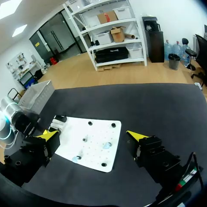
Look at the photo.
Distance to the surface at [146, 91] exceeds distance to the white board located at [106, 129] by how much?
roughly 0.05 m
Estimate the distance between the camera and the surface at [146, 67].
roughly 1.60 m
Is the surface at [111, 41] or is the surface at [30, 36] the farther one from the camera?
the surface at [30, 36]
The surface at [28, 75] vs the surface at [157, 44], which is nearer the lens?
the surface at [157, 44]
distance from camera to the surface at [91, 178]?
roughly 0.19 m
